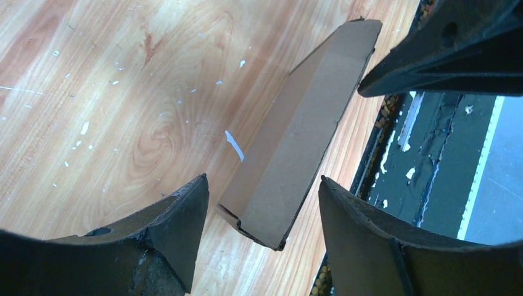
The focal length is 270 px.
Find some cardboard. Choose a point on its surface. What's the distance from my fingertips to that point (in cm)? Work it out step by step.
Where the fingertips would meet: pixel (263, 181), depth ≈ 14.9 cm
Cardboard: pixel (258, 206), depth ≈ 13.0 cm
Forward = object depth - fingertip depth = 13.0 - 14.9 = -1.9 cm
Right of the fingertips ≈ -0.2 cm
Down from the fingertips ≈ 1.0 cm
Total distance = √(forward² + right² + down²) = √((-1.9)² + (-0.2)² + 1.0²) = 2.2 cm
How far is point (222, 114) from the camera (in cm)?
21.2
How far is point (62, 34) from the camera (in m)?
0.181
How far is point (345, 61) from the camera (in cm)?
13.9
